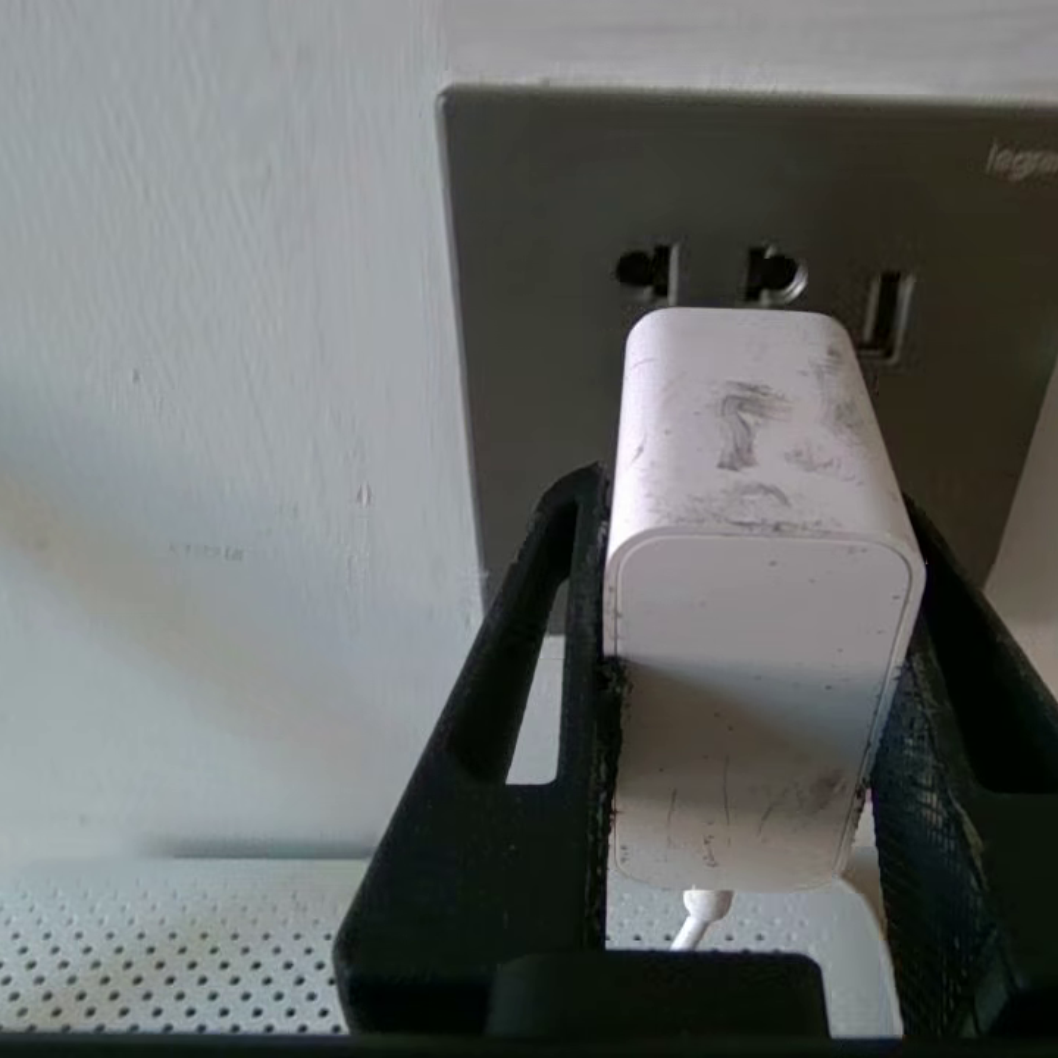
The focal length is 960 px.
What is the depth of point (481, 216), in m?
0.13
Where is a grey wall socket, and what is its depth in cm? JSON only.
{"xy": [776, 193], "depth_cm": 13.0}
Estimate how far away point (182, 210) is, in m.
0.14
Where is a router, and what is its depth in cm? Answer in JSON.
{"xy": [146, 942], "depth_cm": 19.7}
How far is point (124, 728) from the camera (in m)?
0.20
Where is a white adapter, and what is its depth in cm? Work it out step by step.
Location: (754, 588)
Opposite edges: (604, 625), (914, 625)
Apparent span = 914 - 604 = 310 px
True span ≈ 3.1 cm
Depth = focal length × true span / apparent span = 960 × 3.1 / 310 = 9.6 cm
